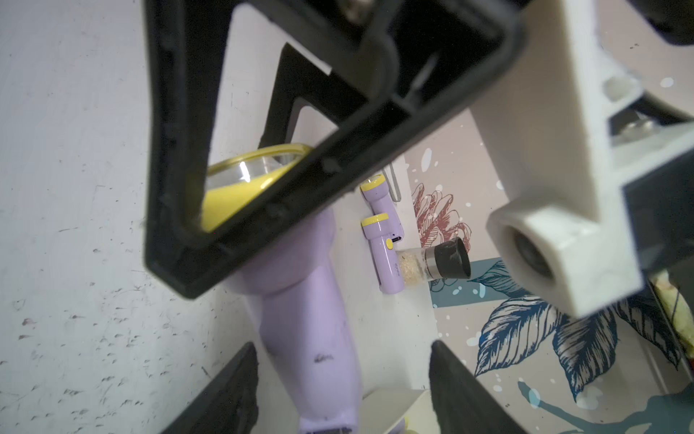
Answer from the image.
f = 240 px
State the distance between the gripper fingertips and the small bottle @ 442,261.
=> around 319 millimeters
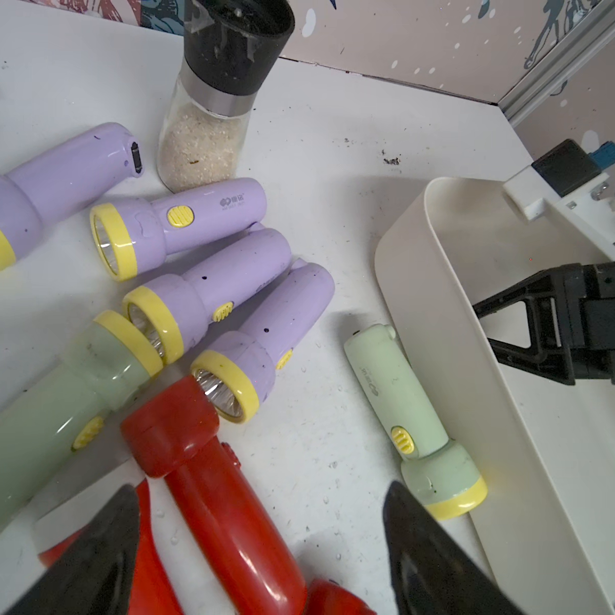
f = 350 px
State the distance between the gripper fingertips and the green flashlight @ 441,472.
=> around 175 millimeters
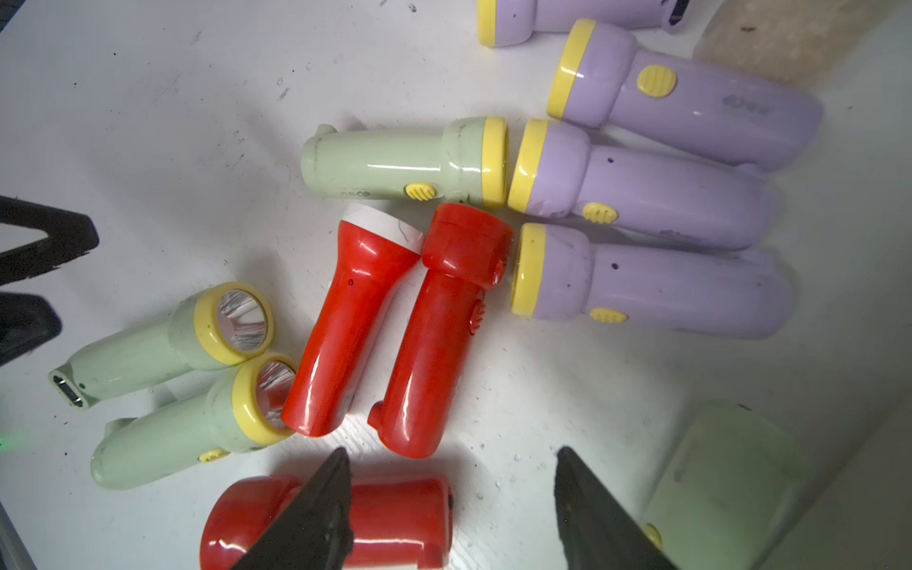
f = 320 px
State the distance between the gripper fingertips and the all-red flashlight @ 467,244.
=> around 91 millimeters
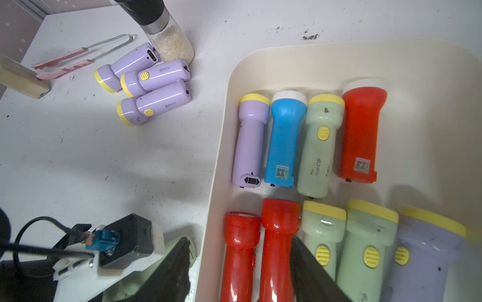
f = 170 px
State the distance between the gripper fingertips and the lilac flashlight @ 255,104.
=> around 175 millimeters
